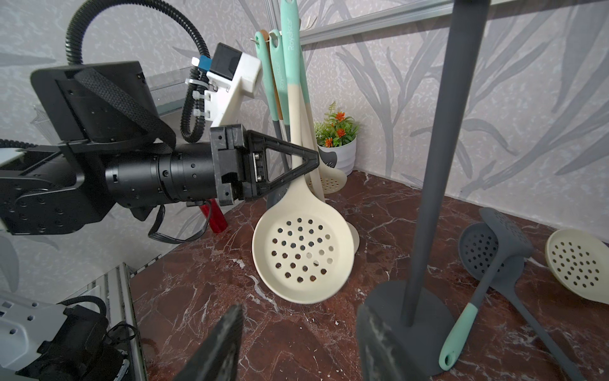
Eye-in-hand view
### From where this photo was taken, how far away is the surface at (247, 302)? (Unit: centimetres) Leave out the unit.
45

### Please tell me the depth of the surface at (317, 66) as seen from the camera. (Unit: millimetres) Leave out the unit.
695

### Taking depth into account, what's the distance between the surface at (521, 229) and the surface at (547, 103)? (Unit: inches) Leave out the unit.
9

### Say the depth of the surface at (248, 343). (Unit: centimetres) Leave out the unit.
39

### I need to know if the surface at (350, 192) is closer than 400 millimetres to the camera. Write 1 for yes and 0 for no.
0

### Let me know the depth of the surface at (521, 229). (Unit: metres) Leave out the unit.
0.44

